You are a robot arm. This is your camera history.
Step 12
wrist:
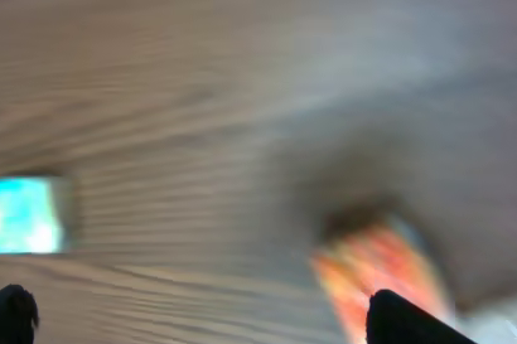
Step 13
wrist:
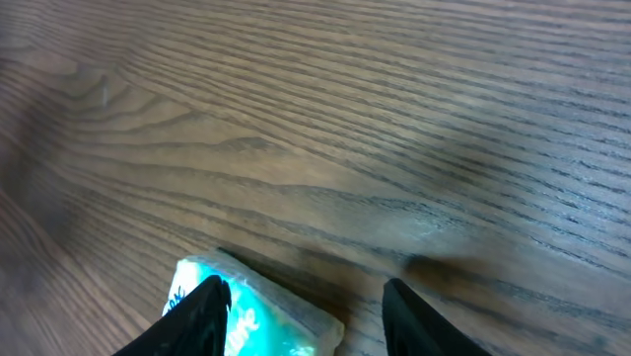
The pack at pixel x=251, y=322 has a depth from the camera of 116 mm.
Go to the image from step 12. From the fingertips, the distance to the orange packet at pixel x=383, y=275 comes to 144 mm.
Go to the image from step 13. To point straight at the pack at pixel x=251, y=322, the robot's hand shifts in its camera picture down.
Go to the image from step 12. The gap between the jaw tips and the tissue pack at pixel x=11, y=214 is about 236 mm.
